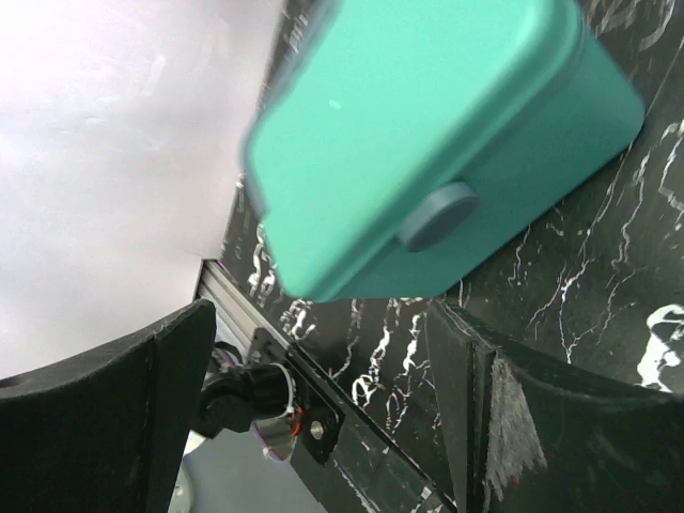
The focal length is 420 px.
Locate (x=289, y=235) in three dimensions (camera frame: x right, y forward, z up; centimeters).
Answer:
(-3.4, 26.9, 1.6)

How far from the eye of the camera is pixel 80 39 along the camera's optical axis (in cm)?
50.6

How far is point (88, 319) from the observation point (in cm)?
64.6

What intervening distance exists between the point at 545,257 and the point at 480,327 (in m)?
0.22

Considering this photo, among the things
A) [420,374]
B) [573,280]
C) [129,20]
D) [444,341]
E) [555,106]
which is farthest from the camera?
[129,20]

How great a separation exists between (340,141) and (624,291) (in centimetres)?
19.8

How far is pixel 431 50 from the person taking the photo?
0.19m

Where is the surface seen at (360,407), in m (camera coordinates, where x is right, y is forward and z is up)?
(0.018, 0.427, -0.150)

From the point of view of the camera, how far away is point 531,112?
0.19 m

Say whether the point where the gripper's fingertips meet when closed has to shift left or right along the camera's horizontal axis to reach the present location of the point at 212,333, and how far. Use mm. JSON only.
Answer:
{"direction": "left", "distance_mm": 36}

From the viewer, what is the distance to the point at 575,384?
0.235 ft

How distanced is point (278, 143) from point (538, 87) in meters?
0.17

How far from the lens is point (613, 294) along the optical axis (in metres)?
0.26

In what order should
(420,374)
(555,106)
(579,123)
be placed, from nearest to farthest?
1. (555,106)
2. (579,123)
3. (420,374)

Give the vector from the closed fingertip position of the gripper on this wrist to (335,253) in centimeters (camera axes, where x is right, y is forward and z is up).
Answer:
(0.4, 8.9, 2.1)

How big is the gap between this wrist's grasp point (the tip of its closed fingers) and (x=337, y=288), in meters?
0.11

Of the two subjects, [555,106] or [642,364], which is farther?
[642,364]

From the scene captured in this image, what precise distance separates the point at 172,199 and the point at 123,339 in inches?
23.37

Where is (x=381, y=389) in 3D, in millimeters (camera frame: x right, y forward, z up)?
(37, 408, -125)

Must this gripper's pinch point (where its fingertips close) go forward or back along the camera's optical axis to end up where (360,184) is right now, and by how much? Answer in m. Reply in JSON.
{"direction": "forward", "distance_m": 0.072}

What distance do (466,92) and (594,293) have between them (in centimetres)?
17.4

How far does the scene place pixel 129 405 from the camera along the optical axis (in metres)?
0.08

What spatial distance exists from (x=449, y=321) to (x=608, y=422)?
0.221ft

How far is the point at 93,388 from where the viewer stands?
0.237ft

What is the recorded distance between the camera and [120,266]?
0.64 metres

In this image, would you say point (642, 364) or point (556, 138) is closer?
point (556, 138)

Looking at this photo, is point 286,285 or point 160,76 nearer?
point 286,285
